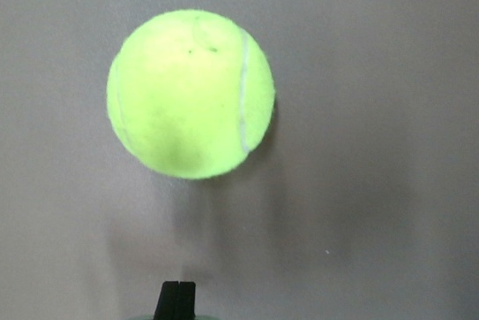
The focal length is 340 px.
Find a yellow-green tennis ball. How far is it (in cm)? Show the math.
Position in the image: (191, 92)
Opposite edges: (174, 176), (206, 11)
Apparent size = √((206 - 174)² + (176 - 11)²) = 168 px
Physical size ≈ 6.7 cm
Depth = focal length · physical size / apparent size = 340 · 6.7 / 168 = 13.6 cm
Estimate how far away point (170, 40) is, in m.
0.13
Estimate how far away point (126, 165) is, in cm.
18.5
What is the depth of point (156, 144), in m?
0.14
